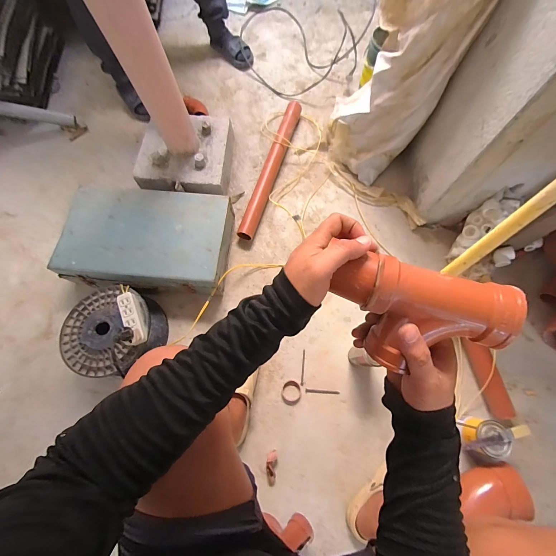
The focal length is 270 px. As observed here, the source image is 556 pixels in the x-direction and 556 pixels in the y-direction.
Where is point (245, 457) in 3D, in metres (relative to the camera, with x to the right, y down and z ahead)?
(-0.088, 0.486, 0.744)

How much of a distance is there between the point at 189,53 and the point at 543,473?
6.515 ft

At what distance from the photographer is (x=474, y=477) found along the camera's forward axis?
683 mm

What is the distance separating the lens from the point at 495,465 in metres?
0.685

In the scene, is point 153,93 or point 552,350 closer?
point 153,93

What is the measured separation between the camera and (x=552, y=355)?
2.717 feet

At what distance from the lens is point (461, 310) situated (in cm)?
25.7

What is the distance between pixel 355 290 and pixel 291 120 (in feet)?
3.333

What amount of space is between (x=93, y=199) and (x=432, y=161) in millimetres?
1100

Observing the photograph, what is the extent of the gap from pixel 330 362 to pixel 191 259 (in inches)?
20.50

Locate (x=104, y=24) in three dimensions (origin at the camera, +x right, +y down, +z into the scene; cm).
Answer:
(-36.7, -53.4, 57.8)

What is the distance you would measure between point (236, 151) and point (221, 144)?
0.126 meters

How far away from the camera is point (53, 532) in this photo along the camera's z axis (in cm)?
19.8

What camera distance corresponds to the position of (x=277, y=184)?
41.77 inches

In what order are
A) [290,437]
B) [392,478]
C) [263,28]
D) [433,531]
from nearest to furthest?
1. [433,531]
2. [392,478]
3. [290,437]
4. [263,28]

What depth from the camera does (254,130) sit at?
44.03 inches

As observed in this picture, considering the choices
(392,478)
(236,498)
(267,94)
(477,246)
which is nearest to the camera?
(392,478)

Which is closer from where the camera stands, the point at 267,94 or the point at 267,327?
the point at 267,327

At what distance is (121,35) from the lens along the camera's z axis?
0.609 metres

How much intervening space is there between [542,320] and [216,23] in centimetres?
165.9

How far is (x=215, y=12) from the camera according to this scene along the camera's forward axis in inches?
44.53

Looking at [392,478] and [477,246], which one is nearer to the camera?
[392,478]

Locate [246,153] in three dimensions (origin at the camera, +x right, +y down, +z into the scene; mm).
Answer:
(-126, -492, 1087)
